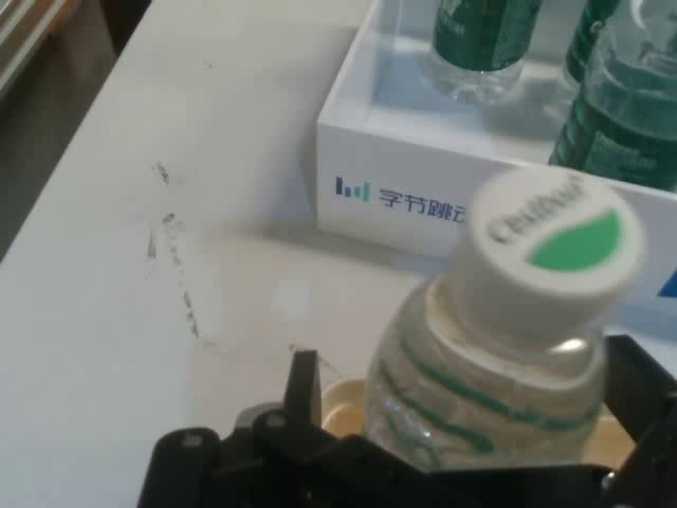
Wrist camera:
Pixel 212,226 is 0 cm above the work surface.
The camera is 28 cm above the work surface.
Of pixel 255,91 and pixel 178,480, pixel 178,480 is higher.
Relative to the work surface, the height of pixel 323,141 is 7 cm.
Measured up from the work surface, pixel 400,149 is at 7 cm.
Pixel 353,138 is 7 cm above the work surface.
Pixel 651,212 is 7 cm above the work surface.
